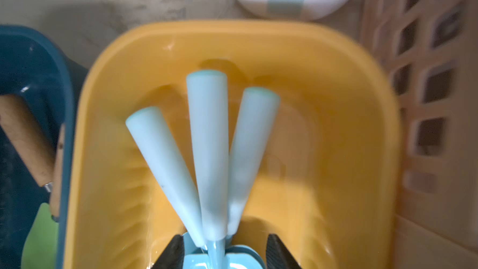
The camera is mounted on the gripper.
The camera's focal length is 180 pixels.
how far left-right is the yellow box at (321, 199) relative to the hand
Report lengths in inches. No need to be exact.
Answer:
3 in to the right
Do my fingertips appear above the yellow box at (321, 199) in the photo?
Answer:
no
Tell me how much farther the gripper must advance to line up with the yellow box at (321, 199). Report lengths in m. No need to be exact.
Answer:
about 0.04 m
